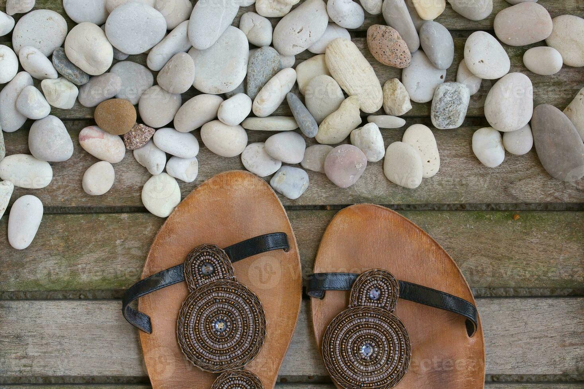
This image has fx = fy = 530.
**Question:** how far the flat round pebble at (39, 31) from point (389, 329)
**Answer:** about 26.7 centimeters

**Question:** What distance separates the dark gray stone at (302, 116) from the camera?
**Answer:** about 30.8 centimeters

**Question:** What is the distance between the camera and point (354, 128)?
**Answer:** about 32.2 centimeters

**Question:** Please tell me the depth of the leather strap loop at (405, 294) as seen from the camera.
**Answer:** about 30.6 centimeters

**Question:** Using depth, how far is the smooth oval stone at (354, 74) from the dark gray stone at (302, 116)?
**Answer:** about 4.1 centimeters

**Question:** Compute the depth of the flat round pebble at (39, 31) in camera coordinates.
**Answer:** about 31.3 centimeters

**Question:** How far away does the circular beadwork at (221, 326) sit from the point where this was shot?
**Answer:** about 30.6 centimeters

